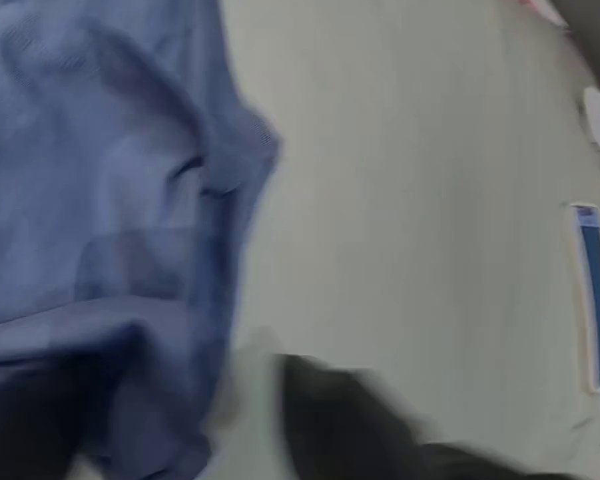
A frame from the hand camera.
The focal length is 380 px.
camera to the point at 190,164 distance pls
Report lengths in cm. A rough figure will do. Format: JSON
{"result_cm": 14}

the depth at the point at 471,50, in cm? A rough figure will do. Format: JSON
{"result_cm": 28}

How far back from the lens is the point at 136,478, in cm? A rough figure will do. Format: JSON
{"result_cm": 10}

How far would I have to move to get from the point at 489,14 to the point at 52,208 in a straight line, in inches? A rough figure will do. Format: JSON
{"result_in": 17}

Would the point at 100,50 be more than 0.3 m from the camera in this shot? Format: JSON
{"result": false}

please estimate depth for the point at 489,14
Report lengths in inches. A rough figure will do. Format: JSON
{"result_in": 13}

